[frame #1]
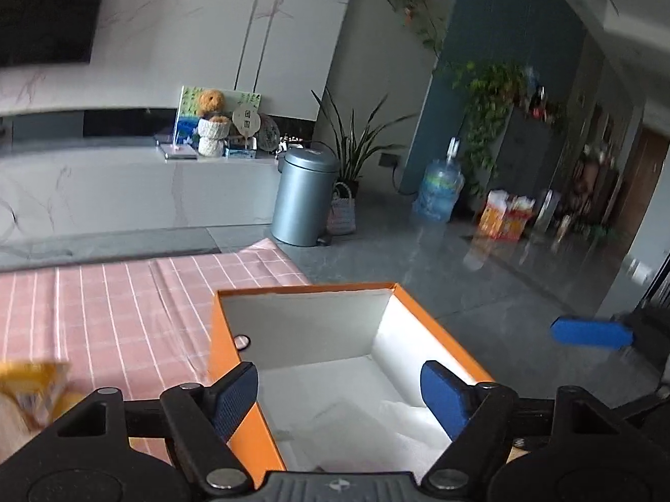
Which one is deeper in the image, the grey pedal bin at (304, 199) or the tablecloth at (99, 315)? grey pedal bin
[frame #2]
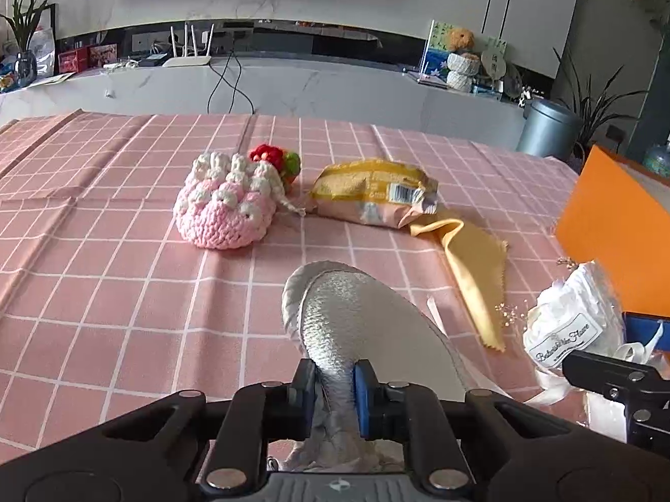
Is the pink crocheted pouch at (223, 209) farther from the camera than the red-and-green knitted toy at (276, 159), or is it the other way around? red-and-green knitted toy
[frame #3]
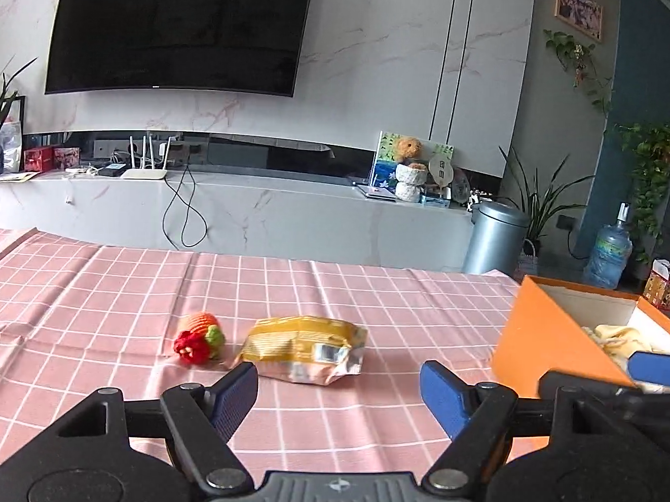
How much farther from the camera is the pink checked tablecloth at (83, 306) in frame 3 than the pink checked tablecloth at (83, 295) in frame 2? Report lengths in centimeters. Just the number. 14.6
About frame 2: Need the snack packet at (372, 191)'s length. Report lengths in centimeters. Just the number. 11.2
